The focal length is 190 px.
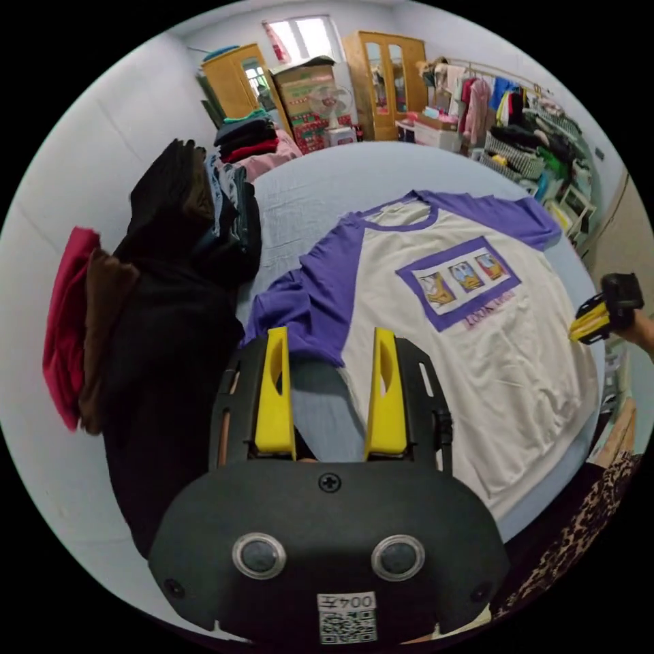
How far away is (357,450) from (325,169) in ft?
2.572

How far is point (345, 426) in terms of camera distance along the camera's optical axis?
267 millimetres

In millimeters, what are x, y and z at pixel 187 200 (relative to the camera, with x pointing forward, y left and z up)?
(219, 233, 216)

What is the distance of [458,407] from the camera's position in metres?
0.234

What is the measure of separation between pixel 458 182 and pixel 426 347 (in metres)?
0.561

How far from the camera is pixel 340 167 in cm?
51.5

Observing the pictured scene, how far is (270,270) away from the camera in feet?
1.304

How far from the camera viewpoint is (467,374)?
0.821 feet

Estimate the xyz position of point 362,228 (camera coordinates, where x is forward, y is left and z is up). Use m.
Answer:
(0.381, -0.074, 0.226)

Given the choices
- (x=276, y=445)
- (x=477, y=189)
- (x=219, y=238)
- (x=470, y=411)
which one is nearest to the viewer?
(x=276, y=445)

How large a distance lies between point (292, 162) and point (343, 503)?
0.954 metres

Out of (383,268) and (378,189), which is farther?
(378,189)

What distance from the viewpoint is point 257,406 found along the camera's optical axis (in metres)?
0.073

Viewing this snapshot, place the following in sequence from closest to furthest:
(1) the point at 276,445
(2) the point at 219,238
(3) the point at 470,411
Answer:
(1) the point at 276,445 < (3) the point at 470,411 < (2) the point at 219,238

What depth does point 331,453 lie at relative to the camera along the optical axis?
0.257 metres

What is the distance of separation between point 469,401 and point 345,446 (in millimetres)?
198

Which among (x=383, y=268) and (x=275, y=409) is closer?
(x=275, y=409)

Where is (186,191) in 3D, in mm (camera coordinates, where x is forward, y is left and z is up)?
(218, 242, 238)

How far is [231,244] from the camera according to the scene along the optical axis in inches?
12.53

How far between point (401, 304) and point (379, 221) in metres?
0.214

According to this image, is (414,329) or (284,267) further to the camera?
(284,267)

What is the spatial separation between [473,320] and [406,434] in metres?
0.308
